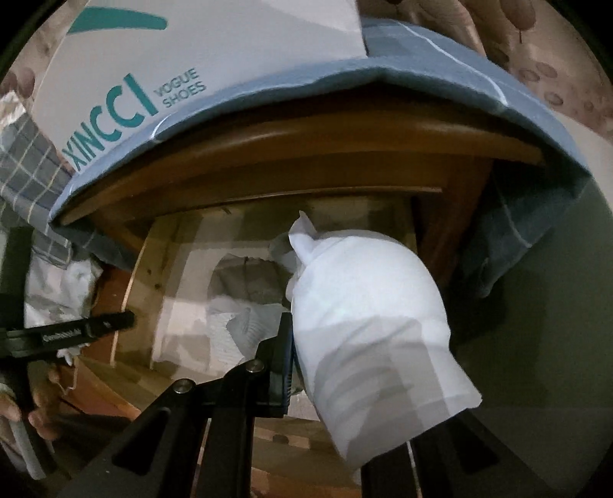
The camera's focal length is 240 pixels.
Looking through the camera, the spot at [300, 336] is about 9.6 cm away.
The depth of the spot at [288, 372] is 8.0 cm.
The camera sees the spot at [286, 67] at a depth of 8.1 cm.
Comparing how far the spot at [166, 220] and the spot at [399, 182] are from the camera, the farther is the spot at [166, 220].
Between the spot at [166, 333] and the spot at [395, 163], the one that comes first in depth is the spot at [395, 163].
The direct distance between the spot at [166, 333] and the spot at [395, 163] works out to 35.5 cm.
